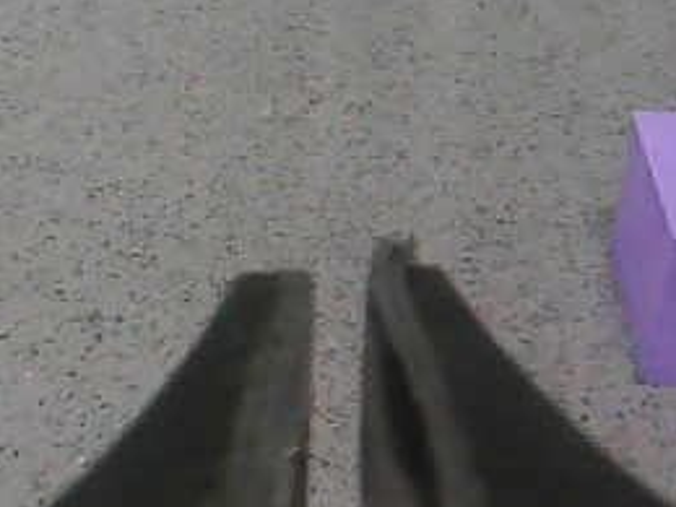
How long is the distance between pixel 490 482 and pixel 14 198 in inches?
15.77

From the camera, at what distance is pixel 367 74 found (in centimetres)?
52.2

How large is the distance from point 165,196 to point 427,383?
375mm

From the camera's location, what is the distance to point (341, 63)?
527mm

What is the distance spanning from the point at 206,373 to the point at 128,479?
16 mm

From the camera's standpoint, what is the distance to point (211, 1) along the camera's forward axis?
56.0 centimetres

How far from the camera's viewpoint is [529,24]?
55.0 cm

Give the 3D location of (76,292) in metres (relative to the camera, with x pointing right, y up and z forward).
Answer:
(-0.086, -0.012, 0.428)

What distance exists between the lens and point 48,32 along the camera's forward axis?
54.1 centimetres

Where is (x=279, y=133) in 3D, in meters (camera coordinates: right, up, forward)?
(-0.023, 0.046, 0.491)

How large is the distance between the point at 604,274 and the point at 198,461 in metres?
0.365

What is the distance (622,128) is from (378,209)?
10.9cm

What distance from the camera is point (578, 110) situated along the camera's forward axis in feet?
1.658

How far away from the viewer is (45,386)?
0.398 metres

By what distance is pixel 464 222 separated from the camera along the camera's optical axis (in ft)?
1.493

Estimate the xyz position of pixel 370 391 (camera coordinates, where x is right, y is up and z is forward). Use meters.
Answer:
(0.003, -0.012, 0.117)

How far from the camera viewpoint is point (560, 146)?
48.8 cm

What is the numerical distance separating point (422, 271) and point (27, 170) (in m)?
0.379
